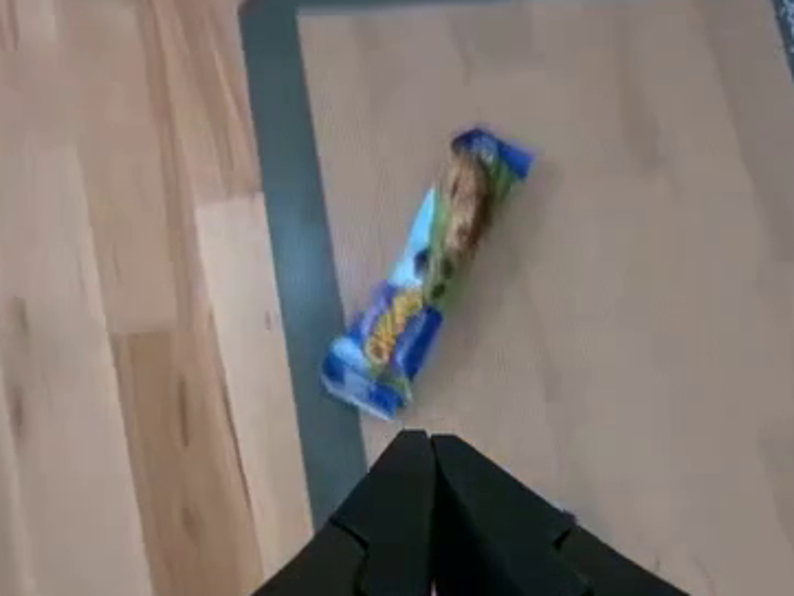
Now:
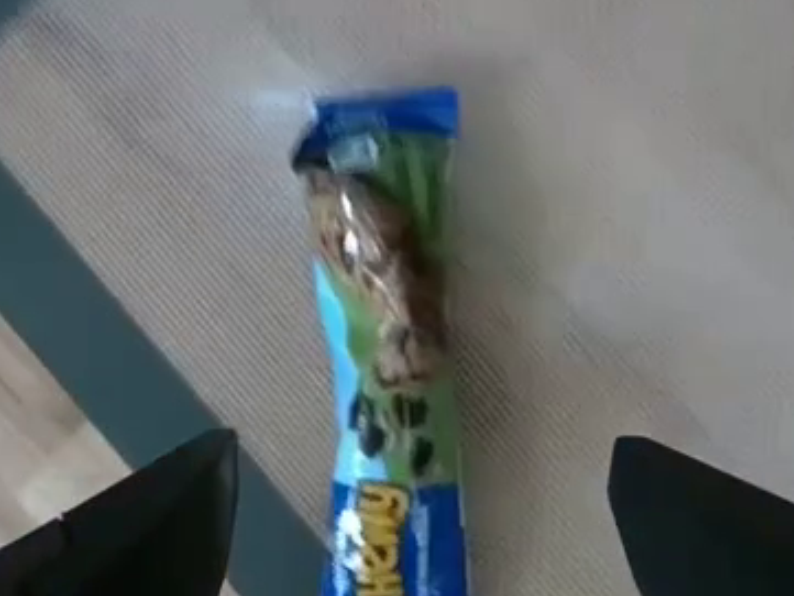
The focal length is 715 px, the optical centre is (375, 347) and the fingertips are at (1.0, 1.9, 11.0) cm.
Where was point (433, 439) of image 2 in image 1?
[448, 288]
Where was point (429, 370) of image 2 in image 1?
[464, 258]
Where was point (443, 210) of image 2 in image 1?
[504, 199]
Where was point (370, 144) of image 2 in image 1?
[490, 154]
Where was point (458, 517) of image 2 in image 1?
[435, 334]
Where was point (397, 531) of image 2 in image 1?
[407, 319]
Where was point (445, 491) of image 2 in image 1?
[437, 315]
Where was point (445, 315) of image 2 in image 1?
[480, 243]
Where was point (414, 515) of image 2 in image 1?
[418, 317]
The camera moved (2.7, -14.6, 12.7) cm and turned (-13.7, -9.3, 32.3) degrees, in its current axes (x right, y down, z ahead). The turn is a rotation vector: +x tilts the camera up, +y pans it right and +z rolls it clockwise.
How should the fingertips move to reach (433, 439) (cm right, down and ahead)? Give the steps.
Match in image 1: (448, 288)
Lens distortion: small
With the camera's turn undone = (448, 288) rotated by (13.7, 9.3, -32.3) degrees = (473, 47)
Disparity in y = 47 - 439 = -392 px
Pixels from centre = 47 - 347 = -300 px
Depth = (focal length * move down - pixels from centre * move ahead) / disparity = (715 * (-14.6) - (-300) * 12.7) / (-392) = (-10439 - (-3810)) / (-392) = -6629 / (-392) = 16.9 cm
Right of the camera = (x - centre x) * depth / focal length = (433 - 375) * 16.9 / 715 = 1.4 cm
Down from the camera = (y - centre y) * depth / focal length = (439 - 347) * 16.9 / 715 = 2.2 cm
From the fingertips = (right, down, depth) - fingertips = (1.4, 2.2, 16.9) - (1.0, 1.9, 11.0) = (0.4, 0.3, 5.9) cm
Would closing now pinch that exact spot? no
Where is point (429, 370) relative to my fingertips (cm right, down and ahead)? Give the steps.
Match in image 1: (464, 258)
Lens distortion: small
With the camera's turn undone = (464, 258) rotated by (13.7, 9.3, -32.3) degrees = (471, 7)
Disparity in y = 7 - 370 = -363 px
Pixels from centre = 7 - 347 = -340 px
Depth = (focal length * move down - pixels from centre * move ahead) / disparity = (715 * (-14.6) - (-340) * 12.7) / (-363) = (-10439 - (-4318)) / (-363) = -6121 / (-363) = 16.9 cm
Right of the camera = (x - centre x) * depth / focal length = (429 - 375) * 16.9 / 715 = 1.3 cm
Down from the camera = (y - centre y) * depth / focal length = (370 - 347) * 16.9 / 715 = 0.5 cm
From the fingertips = (right, down, depth) - fingertips = (1.3, 0.5, 16.9) - (1.0, 1.9, 11.0) = (0.3, -1.4, 5.9) cm
Would closing now pinch that exact spot? no
